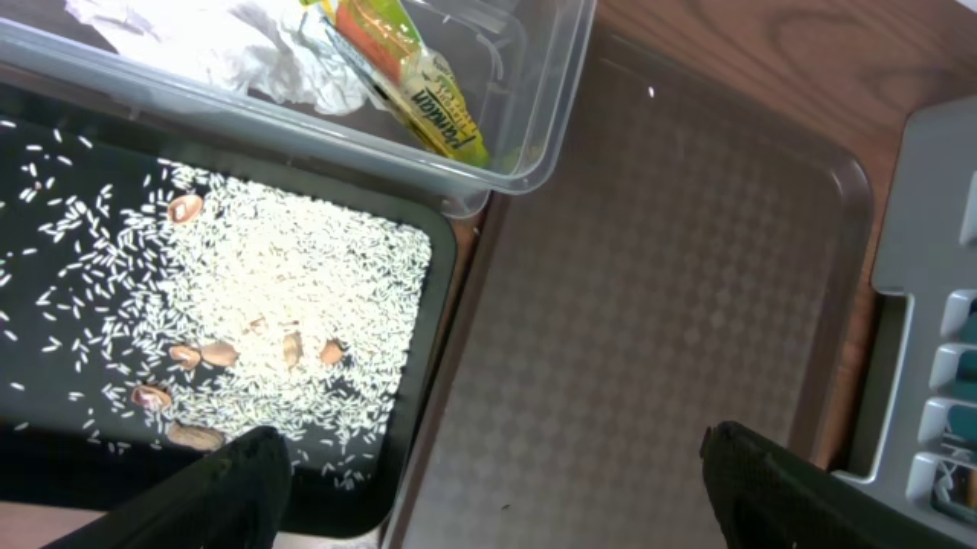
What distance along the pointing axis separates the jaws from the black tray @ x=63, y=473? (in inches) 4.5 inches
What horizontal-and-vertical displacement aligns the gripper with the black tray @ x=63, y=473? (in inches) 8.8 inches left / 5.3 inches down
